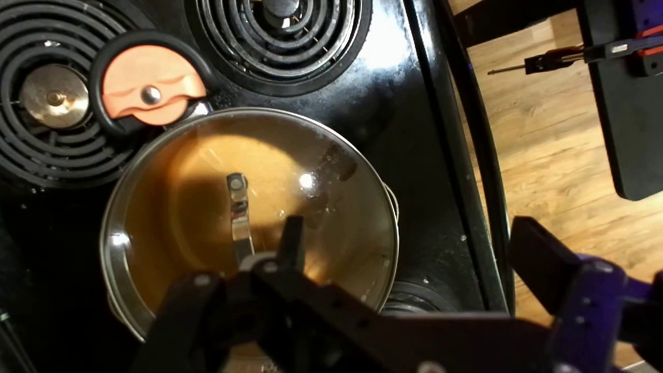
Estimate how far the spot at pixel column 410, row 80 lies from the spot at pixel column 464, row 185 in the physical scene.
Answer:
5 inches
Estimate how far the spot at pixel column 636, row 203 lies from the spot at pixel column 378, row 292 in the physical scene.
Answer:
68 inches
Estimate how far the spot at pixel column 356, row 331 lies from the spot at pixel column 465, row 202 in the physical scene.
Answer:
15 inches
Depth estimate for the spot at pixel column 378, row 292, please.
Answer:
13 inches
